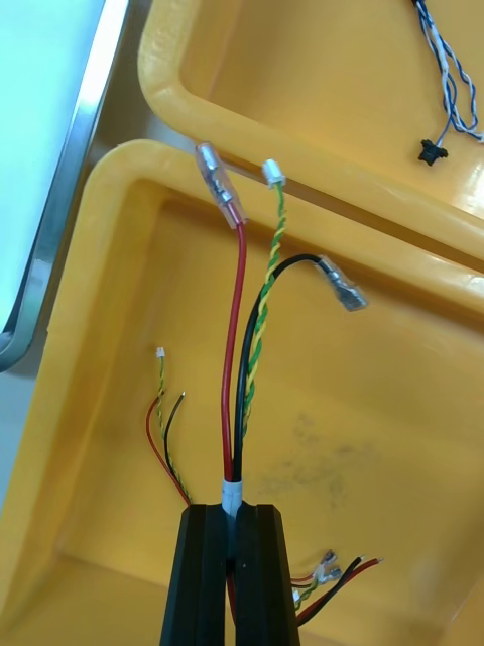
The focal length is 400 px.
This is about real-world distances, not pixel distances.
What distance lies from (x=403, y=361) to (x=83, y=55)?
9.89 inches

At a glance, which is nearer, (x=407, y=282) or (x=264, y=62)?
(x=407, y=282)

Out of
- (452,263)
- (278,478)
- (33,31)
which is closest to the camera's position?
(452,263)

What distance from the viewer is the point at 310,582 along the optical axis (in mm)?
291

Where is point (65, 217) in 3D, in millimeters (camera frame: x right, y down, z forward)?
(-87, -54, 205)

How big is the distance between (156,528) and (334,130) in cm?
28.2

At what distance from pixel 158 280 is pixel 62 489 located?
154mm

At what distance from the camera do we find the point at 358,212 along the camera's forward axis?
0.550ft

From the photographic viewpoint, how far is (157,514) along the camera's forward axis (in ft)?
0.916

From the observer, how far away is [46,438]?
193mm

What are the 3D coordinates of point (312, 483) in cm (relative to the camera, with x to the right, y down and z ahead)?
(5.4, 11.0, 27.2)

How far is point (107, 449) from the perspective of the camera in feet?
0.875

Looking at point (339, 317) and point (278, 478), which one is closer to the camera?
point (339, 317)

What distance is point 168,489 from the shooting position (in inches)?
10.79

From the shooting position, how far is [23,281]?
237 mm

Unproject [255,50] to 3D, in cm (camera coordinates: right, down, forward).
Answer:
(1.2, -14.2, 20.6)

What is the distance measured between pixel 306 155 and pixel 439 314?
13.9cm

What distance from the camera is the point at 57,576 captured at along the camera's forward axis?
0.910 feet

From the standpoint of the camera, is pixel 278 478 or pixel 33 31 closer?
pixel 33 31

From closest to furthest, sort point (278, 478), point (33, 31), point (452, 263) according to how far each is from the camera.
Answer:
point (452, 263)
point (33, 31)
point (278, 478)

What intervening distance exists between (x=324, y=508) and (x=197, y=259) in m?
0.191

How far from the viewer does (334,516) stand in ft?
0.913

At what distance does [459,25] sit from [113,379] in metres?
0.273
